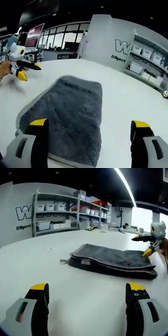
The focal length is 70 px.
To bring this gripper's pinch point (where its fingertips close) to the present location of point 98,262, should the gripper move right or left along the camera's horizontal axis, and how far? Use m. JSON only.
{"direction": "right", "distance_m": 0.041}

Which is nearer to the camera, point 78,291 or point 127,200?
point 78,291

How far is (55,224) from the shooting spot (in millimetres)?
2062

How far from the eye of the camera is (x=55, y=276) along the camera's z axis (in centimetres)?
19.8

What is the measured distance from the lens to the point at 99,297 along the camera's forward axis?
0.456 feet

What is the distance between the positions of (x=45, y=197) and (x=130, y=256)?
2.748m

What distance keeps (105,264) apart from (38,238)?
0.759 m

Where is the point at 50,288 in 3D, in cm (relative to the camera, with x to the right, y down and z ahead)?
(-8.3, 9.1, 15.4)

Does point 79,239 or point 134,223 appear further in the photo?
point 134,223

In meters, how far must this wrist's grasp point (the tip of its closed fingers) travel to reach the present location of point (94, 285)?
0.066

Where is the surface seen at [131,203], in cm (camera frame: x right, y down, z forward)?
(384.7, -402.5, 415.2)

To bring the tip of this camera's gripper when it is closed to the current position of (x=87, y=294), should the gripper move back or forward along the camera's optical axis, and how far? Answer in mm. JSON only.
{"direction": "forward", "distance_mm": 22}

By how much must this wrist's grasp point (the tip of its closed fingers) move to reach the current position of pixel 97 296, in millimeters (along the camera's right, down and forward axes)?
(27, 49, 18)

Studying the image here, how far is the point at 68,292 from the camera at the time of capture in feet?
0.493

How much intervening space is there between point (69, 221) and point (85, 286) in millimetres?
2711

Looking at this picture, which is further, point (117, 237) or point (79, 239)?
point (117, 237)

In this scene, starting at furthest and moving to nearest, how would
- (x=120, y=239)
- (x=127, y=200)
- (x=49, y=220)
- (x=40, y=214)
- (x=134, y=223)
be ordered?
(x=134, y=223), (x=127, y=200), (x=49, y=220), (x=40, y=214), (x=120, y=239)

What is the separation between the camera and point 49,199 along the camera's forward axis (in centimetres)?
198.2

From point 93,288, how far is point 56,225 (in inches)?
90.70

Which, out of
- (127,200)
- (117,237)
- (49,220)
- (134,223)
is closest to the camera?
(117,237)

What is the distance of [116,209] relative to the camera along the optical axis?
1.999m

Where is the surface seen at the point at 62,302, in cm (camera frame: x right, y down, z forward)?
(-4.7, 10.5, 12.4)

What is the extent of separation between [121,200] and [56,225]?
18.037 ft

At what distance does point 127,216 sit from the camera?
491.8cm

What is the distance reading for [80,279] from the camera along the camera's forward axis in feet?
0.643

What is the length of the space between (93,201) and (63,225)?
117.66 inches

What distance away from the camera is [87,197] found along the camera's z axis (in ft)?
8.736
